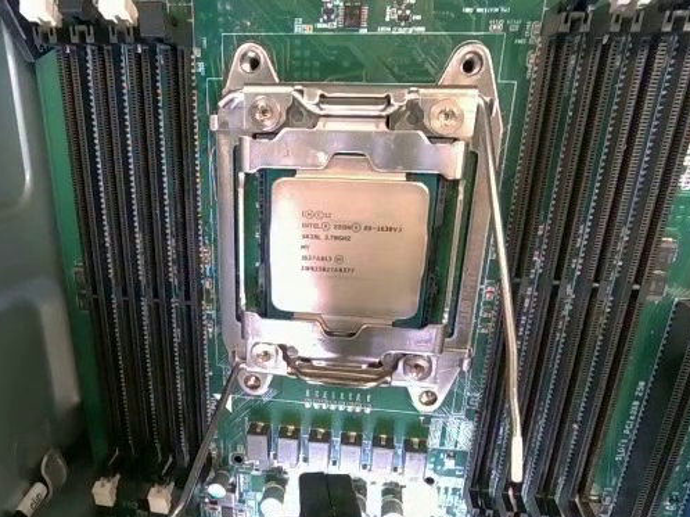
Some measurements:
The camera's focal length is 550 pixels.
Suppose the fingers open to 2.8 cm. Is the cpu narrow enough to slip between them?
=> no
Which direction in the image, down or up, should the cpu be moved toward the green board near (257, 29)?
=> up
